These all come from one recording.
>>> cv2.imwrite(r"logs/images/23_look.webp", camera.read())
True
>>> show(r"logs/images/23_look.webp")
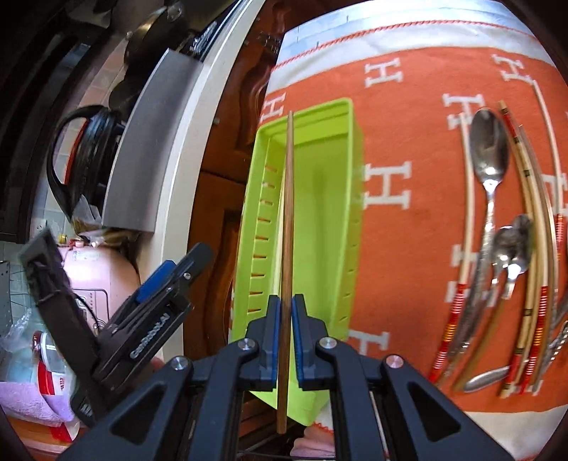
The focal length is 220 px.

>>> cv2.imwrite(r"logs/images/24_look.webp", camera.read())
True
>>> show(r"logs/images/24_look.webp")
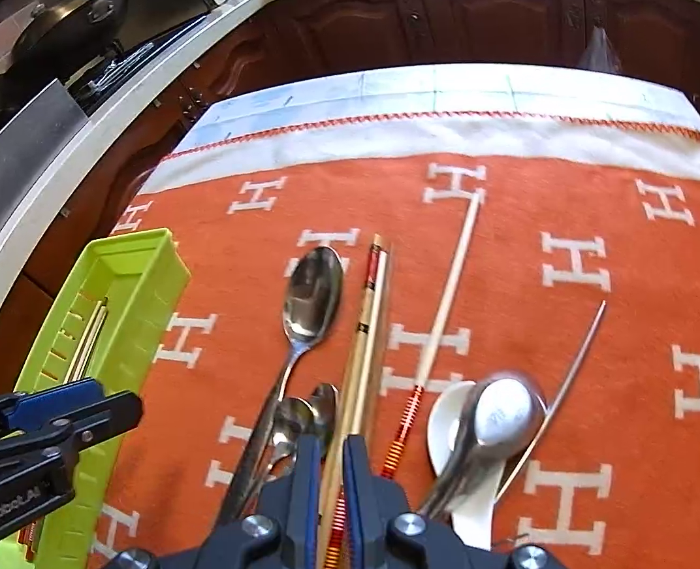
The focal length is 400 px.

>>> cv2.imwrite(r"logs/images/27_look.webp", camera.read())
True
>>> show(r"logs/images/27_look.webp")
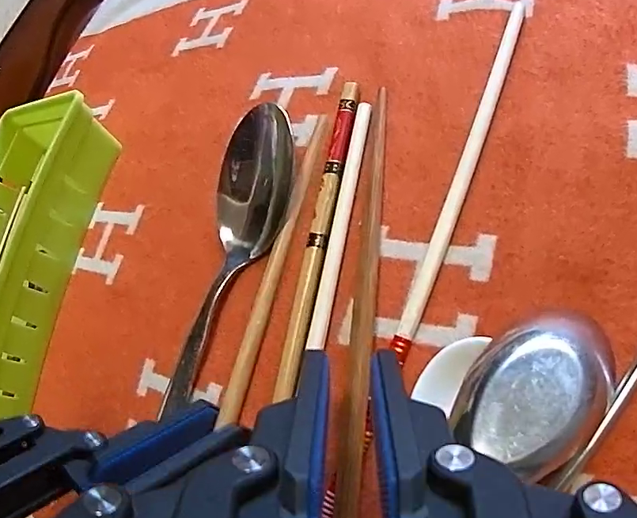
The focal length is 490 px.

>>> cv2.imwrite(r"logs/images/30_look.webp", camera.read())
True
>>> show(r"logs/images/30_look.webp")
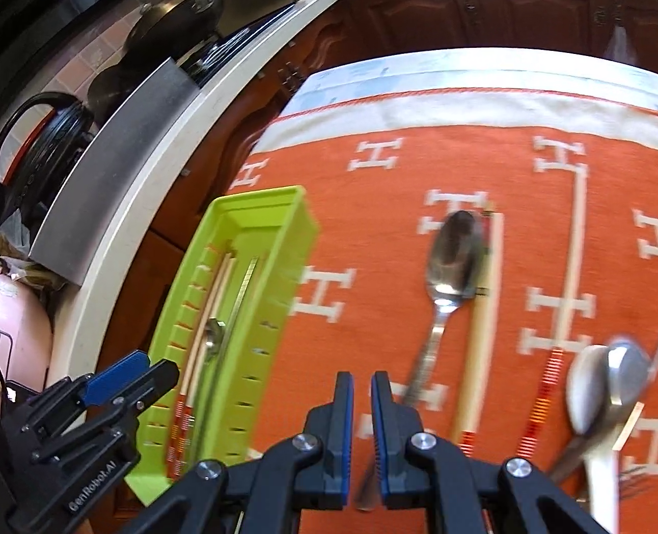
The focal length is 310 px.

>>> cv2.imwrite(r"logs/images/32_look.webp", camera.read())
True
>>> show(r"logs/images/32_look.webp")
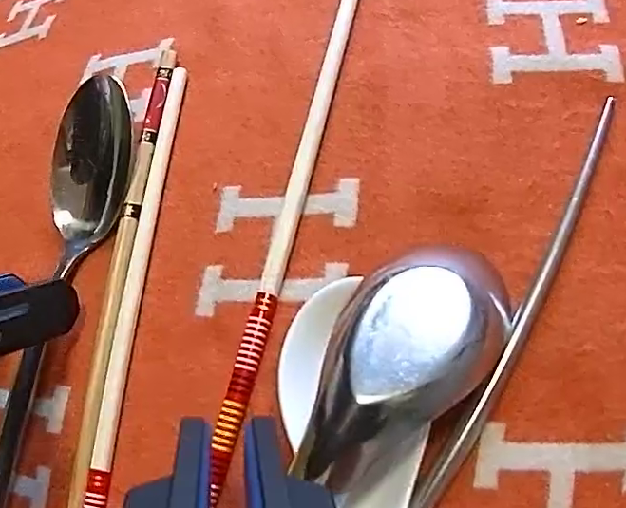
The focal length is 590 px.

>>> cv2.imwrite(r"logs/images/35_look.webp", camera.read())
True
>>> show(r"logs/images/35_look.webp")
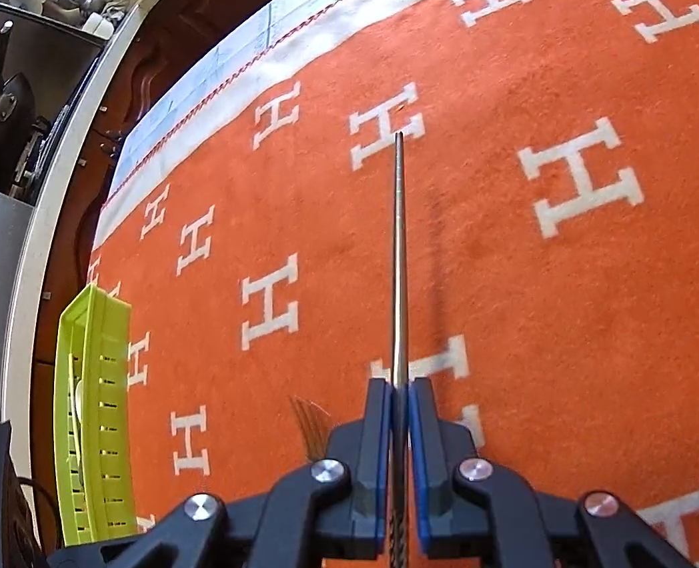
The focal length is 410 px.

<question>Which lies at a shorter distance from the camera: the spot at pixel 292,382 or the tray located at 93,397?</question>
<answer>The spot at pixel 292,382</answer>
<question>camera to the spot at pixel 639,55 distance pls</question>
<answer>Roughly 5.4 in</answer>
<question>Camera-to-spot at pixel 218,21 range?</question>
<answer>Roughly 32.1 in</answer>
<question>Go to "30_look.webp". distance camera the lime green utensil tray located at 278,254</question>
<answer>Roughly 8.8 in</answer>
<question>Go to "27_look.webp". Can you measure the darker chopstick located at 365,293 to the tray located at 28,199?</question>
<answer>Roughly 7.1 in</answer>
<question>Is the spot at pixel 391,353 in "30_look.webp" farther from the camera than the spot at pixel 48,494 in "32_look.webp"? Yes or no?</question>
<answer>Yes</answer>
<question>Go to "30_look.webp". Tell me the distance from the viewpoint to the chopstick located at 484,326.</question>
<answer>Roughly 6.7 in</answer>
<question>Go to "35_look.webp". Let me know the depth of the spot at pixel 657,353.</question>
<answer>Roughly 4.3 in</answer>
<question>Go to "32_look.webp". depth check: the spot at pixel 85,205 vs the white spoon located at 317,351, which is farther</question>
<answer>The spot at pixel 85,205</answer>
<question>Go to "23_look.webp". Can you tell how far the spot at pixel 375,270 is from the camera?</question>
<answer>Roughly 7.0 in</answer>
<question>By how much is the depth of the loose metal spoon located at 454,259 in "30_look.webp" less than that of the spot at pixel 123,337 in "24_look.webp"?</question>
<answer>2.1 in</answer>
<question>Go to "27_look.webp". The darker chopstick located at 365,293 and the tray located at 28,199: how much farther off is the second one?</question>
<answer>Roughly 2.1 in</answer>
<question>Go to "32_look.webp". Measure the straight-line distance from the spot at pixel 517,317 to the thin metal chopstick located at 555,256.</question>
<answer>Roughly 0.8 in</answer>
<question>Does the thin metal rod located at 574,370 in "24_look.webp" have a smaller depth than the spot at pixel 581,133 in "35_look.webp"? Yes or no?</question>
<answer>No</answer>
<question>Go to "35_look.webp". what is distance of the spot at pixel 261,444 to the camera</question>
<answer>Roughly 8.2 in</answer>
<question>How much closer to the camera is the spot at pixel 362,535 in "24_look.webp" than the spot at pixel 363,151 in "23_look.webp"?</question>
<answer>4.7 in</answer>
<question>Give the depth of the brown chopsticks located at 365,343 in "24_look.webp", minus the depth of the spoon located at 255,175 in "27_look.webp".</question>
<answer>1.6 in</answer>
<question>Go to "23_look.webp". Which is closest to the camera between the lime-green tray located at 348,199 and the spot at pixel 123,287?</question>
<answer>The lime-green tray located at 348,199</answer>
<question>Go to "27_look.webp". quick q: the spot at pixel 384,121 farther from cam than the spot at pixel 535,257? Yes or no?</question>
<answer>Yes</answer>
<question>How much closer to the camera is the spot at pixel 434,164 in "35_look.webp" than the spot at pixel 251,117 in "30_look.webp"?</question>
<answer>11.8 in</answer>
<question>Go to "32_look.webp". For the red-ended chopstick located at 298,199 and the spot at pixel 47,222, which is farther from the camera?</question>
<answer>The spot at pixel 47,222</answer>
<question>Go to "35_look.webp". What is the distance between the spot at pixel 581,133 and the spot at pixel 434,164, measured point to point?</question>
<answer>Roughly 2.8 in</answer>
